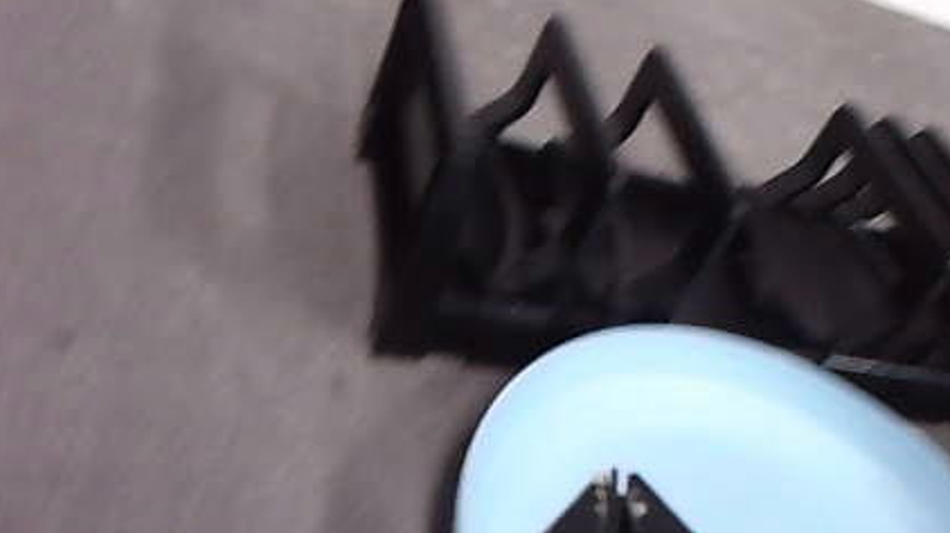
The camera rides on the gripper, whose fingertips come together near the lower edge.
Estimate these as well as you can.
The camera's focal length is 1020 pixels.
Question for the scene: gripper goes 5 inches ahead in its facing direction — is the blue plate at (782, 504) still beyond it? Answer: Yes.
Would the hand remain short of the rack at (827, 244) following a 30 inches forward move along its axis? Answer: No.
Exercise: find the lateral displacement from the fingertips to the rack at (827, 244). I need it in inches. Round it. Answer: 4 inches right.
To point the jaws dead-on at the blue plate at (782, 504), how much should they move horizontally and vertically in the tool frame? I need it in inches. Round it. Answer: 2 inches right; 4 inches down.
